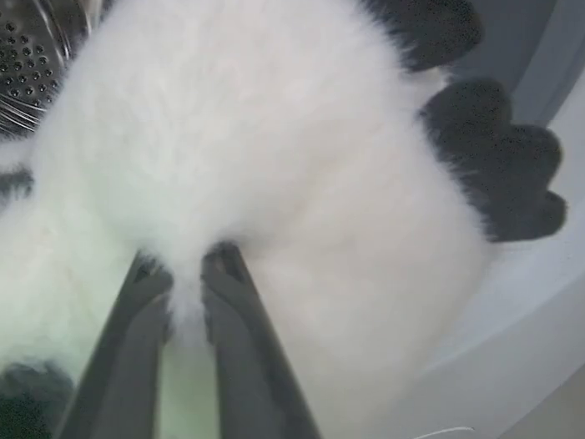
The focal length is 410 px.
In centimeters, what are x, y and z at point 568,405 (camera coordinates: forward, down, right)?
(56.6, 22.0, 32.3)

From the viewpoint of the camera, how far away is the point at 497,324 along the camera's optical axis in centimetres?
25.5

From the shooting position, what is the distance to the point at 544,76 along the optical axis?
0.549 ft

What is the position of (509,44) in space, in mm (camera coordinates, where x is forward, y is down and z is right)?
(175, -68, 83)

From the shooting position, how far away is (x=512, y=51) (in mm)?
174

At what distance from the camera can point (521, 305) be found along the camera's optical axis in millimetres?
251

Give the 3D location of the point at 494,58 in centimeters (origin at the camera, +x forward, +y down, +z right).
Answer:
(18.3, -6.6, 8.1)

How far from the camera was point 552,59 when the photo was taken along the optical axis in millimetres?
163

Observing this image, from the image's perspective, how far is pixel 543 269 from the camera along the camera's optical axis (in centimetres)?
24.5

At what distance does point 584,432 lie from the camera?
1.782 ft

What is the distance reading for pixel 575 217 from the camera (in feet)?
0.755

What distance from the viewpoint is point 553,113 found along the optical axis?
6.83 inches
